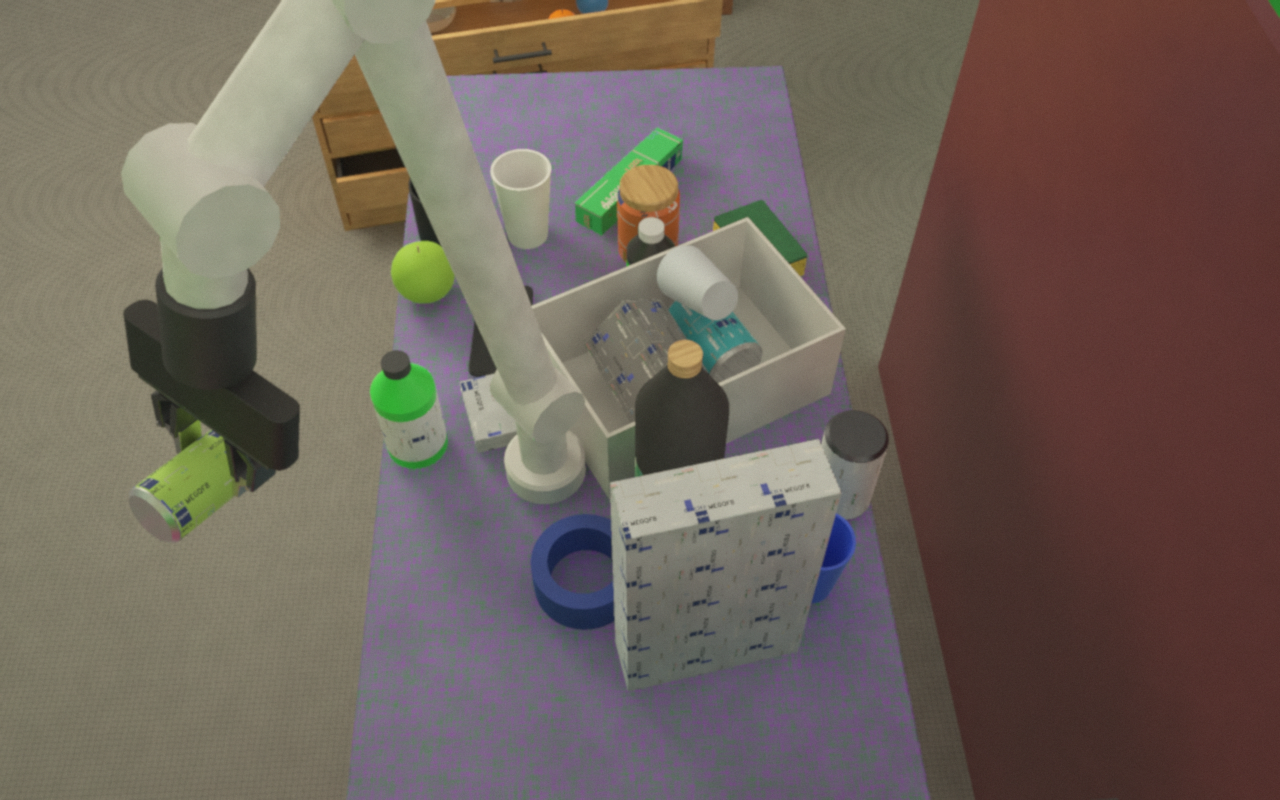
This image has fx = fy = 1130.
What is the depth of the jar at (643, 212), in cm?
138.9
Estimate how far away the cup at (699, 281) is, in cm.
126.8
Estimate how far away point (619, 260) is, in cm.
147.2
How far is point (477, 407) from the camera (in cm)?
129.8
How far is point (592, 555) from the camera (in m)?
1.213
